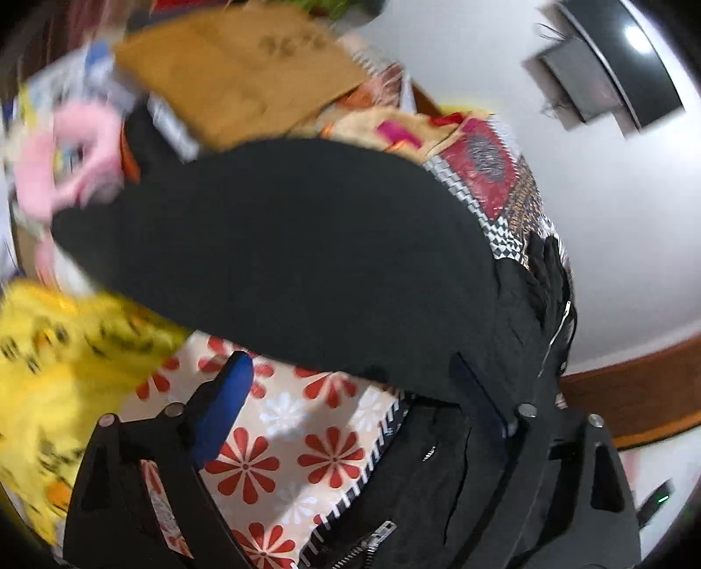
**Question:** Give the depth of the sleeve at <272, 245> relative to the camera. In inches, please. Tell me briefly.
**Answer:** The sleeve at <272, 245> has a depth from the camera of 6.6 inches.

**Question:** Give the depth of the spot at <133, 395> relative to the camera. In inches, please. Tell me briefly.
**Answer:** The spot at <133, 395> has a depth from the camera of 3.9 inches.

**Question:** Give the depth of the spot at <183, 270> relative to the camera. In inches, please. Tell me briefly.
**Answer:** The spot at <183, 270> has a depth from the camera of 5.4 inches.

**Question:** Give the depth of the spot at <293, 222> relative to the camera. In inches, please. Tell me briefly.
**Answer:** The spot at <293, 222> has a depth from the camera of 7.0 inches.

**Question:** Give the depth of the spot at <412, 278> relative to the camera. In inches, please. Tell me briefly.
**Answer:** The spot at <412, 278> has a depth from the camera of 8.0 inches.

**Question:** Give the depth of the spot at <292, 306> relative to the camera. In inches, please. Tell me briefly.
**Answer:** The spot at <292, 306> has a depth from the camera of 6.4 inches.

